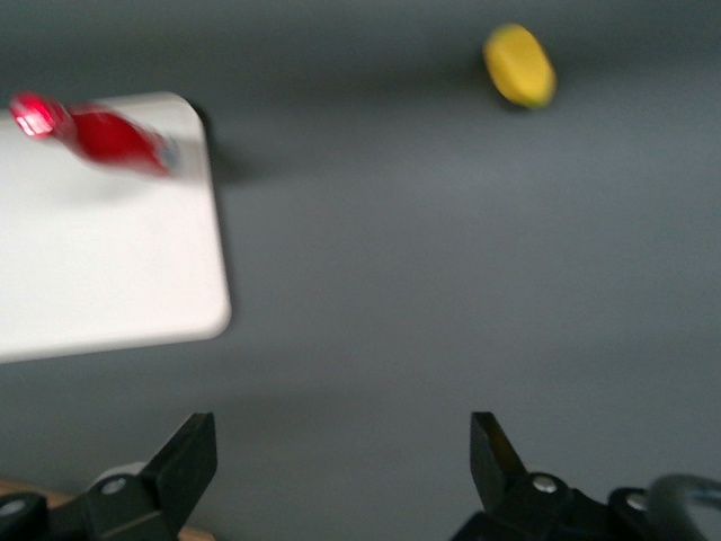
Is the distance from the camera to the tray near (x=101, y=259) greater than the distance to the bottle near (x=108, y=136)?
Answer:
yep
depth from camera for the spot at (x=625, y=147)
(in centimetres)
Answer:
Close to 49.6 cm.
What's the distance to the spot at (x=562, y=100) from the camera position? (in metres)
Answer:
Estimated at 0.490 m.
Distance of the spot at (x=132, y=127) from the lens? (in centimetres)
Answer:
Depth: 38.8 cm.
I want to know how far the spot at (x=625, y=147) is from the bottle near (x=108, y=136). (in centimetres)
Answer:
That's roughly 53.5 cm.
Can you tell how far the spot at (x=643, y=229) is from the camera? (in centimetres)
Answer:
The camera is 50.5 cm from the spot at (x=643, y=229).
